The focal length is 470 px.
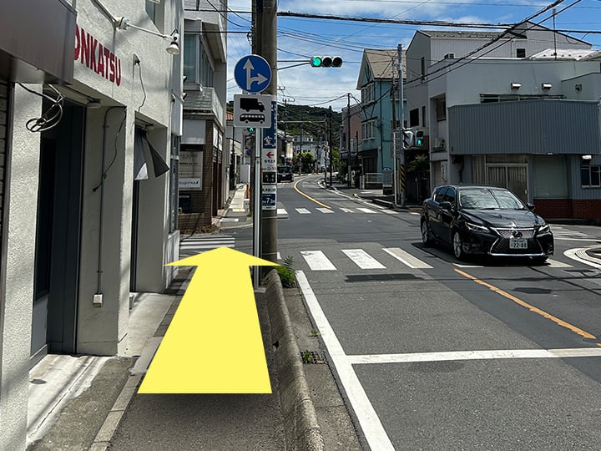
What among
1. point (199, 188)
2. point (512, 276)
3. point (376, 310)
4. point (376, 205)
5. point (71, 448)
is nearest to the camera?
point (71, 448)

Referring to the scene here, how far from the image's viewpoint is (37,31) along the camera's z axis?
252 cm

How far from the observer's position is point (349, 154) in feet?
171

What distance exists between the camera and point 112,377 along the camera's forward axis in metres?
4.61

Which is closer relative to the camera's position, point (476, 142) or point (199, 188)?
point (199, 188)

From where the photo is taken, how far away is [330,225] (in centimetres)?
1919

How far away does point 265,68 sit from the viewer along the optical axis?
7387mm

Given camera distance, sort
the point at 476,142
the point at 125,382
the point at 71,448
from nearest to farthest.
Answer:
the point at 71,448, the point at 125,382, the point at 476,142

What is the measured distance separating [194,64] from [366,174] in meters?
33.3

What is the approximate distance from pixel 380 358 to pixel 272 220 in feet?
12.2

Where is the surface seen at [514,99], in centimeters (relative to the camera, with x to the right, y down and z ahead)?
(1187, -696, 2594)

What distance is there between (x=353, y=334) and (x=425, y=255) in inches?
249

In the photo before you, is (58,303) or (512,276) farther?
(512,276)

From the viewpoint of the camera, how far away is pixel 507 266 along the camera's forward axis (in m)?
10.1

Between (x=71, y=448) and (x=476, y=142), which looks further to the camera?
(x=476, y=142)

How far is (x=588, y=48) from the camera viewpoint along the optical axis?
36.3 meters

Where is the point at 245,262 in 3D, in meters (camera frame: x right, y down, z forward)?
(-0.88, 0.60, 7.57)

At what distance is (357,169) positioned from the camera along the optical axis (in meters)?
53.2

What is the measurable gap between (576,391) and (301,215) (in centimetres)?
2050

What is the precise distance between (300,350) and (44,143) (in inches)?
136

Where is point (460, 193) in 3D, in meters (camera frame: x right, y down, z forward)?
(4.03, -0.81, 11.79)

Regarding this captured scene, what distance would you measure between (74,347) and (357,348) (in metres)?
3.11

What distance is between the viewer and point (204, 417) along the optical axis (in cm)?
380
